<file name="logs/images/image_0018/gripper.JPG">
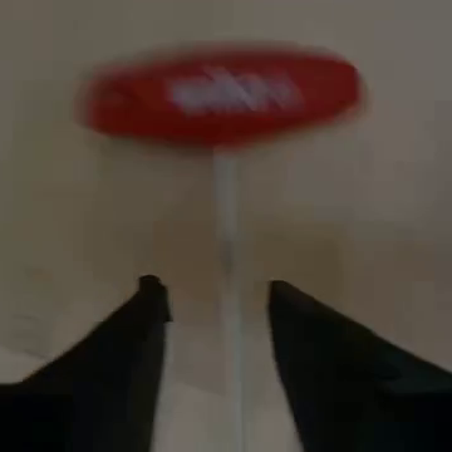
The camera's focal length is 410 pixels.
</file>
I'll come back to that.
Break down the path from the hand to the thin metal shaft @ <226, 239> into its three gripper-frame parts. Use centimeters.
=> right: 0.7 cm, up: 0.6 cm, forward: 2.9 cm
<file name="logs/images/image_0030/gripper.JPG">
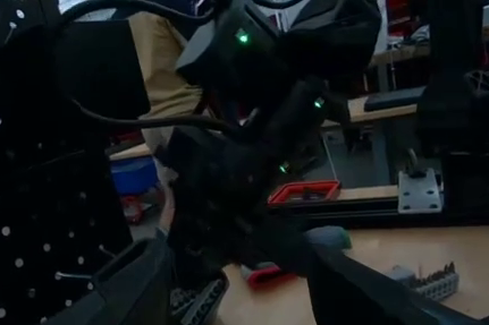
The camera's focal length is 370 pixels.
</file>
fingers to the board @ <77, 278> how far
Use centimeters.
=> around 32.0 cm
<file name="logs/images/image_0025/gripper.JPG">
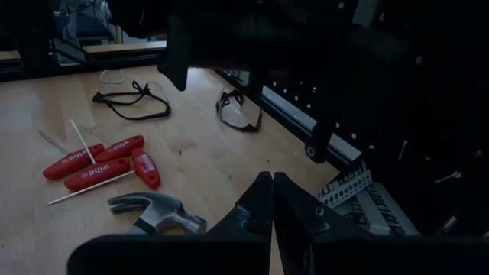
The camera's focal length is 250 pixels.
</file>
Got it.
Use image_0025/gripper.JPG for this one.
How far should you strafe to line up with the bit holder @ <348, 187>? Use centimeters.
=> right: 10.1 cm
